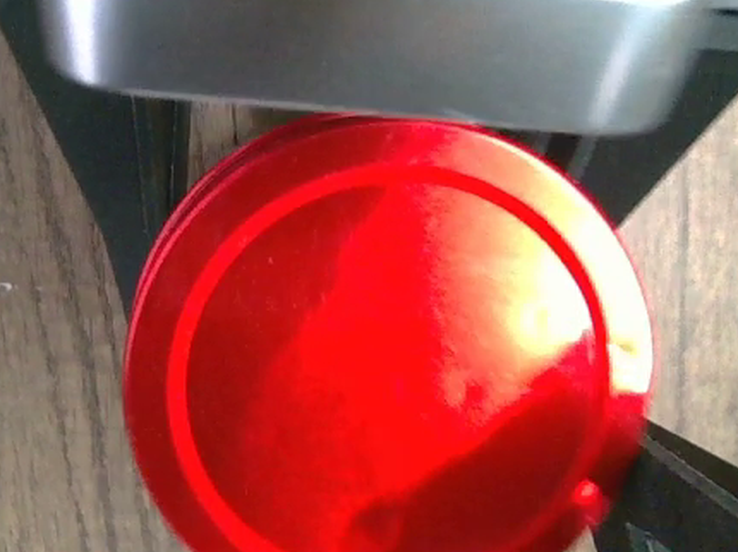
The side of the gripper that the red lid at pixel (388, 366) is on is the right.
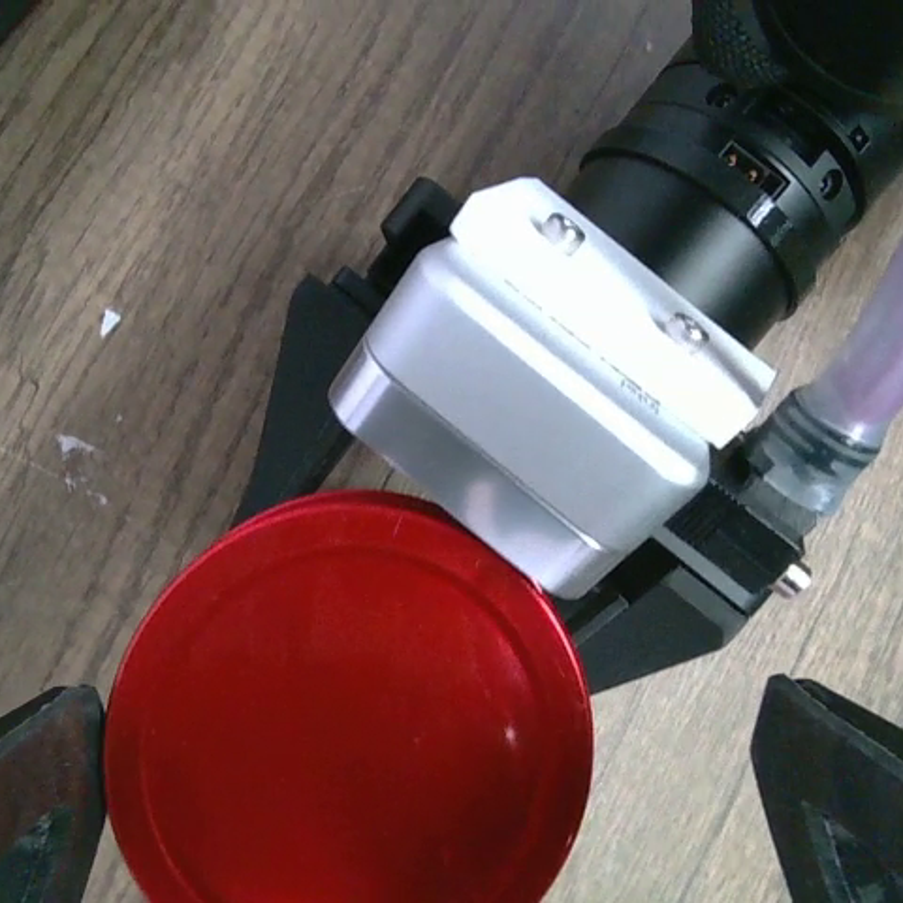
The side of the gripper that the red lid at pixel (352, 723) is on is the left.
